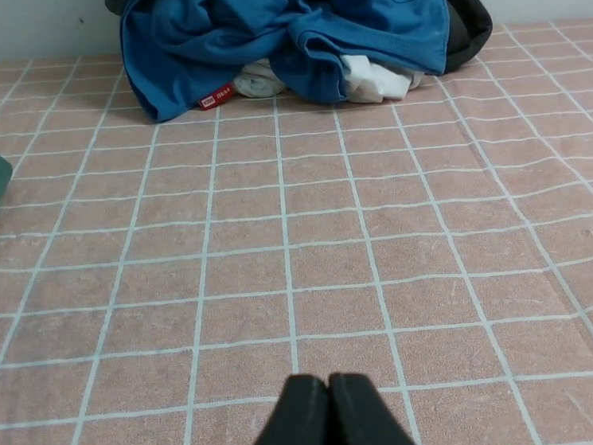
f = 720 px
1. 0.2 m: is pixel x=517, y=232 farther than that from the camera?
yes
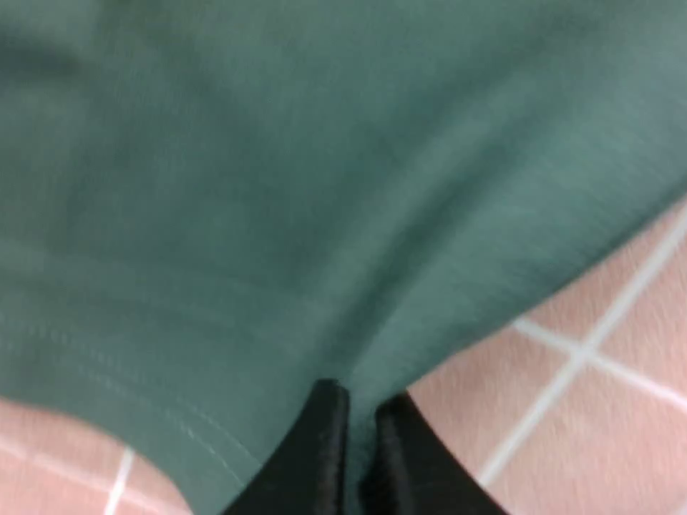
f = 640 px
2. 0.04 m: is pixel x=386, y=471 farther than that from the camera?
yes
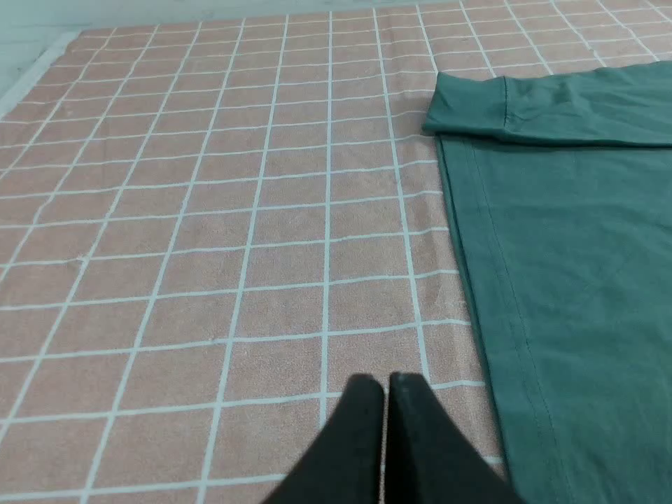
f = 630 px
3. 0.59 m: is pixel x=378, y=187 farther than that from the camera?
no
